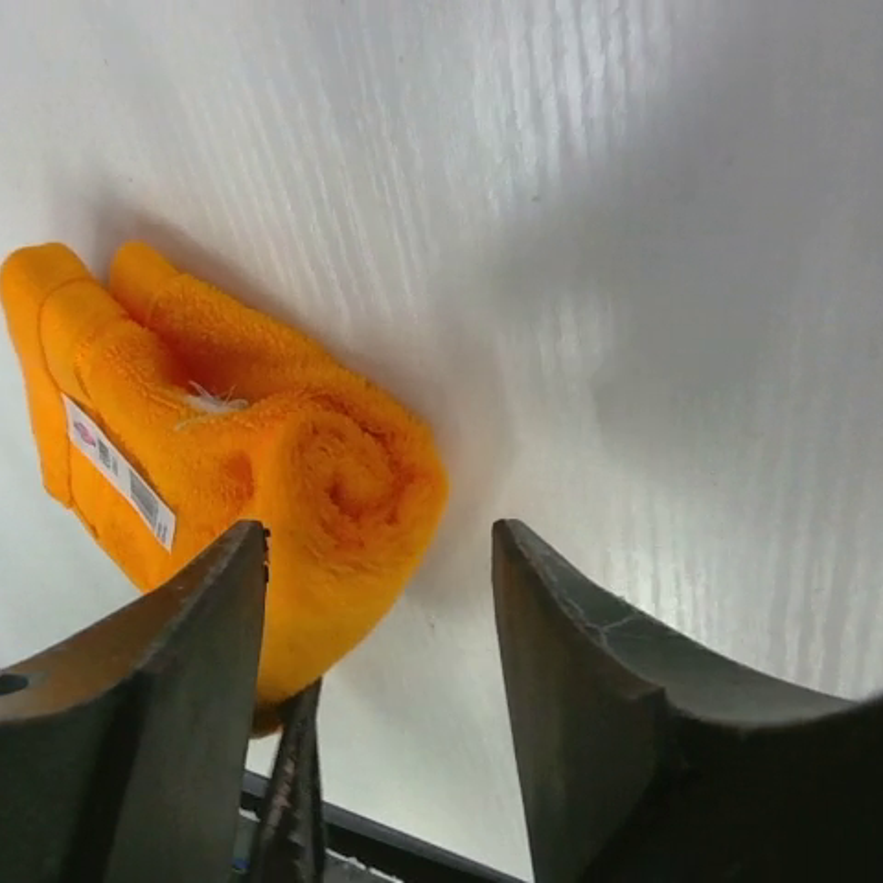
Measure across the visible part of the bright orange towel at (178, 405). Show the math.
Actual size: about 12.2 cm
Edge pixels: (21, 250), (386, 610)
Size in the image = sqrt((386 - 21)^2 + (610 - 250)^2) = 513 px
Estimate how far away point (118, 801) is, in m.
0.066
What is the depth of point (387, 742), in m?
0.286
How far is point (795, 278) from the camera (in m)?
0.126
